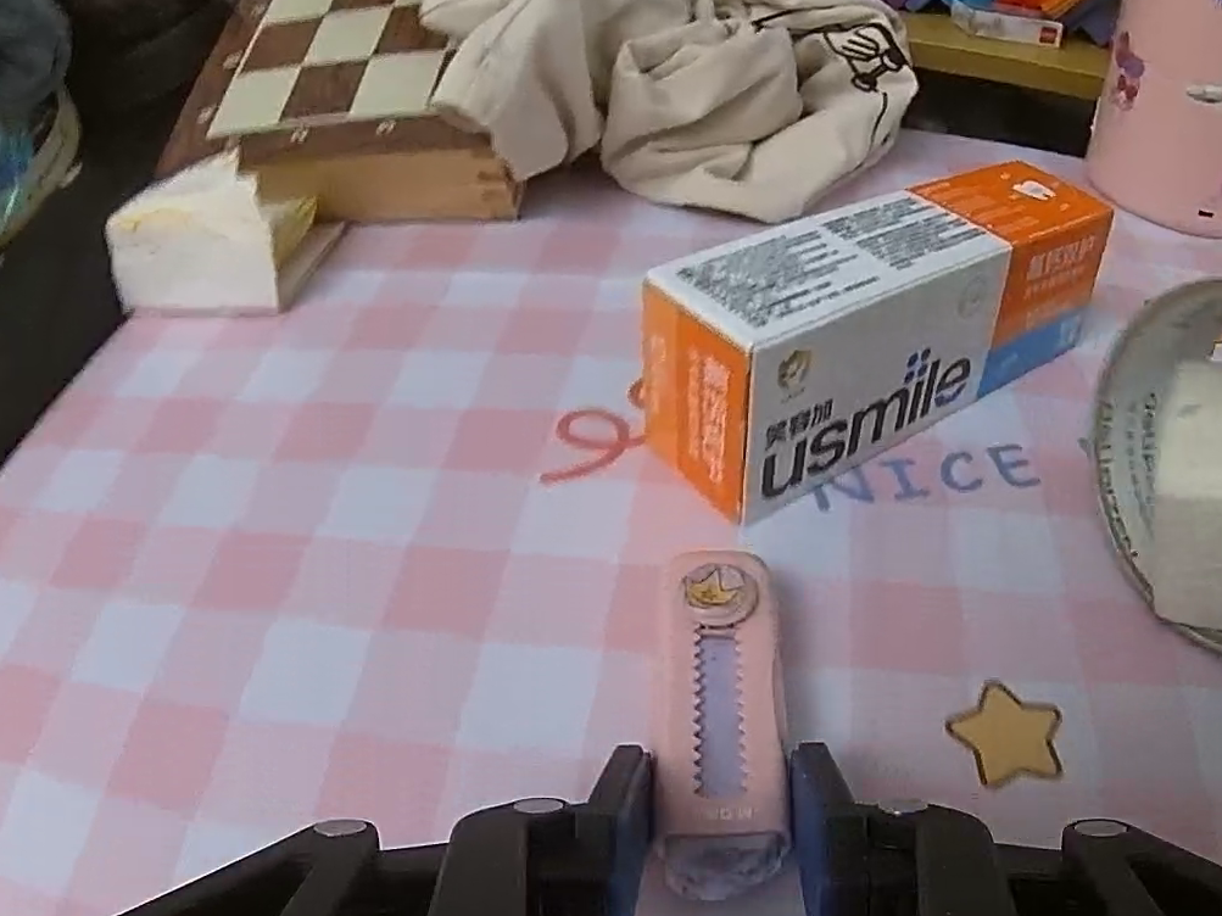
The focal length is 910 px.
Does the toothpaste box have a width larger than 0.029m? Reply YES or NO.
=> YES
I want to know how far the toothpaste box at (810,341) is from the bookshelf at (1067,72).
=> Approximately 0.328m
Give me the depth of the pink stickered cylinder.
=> Approximately 0.285m
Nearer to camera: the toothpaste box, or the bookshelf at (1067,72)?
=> The toothpaste box
